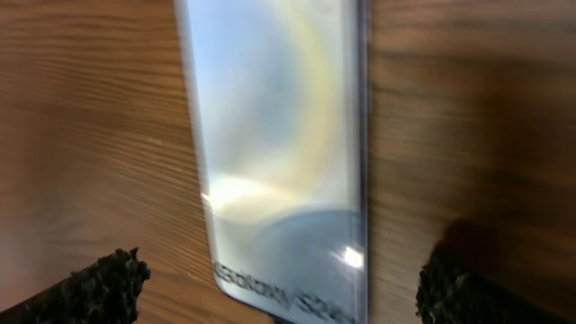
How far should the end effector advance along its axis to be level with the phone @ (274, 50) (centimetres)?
4.2
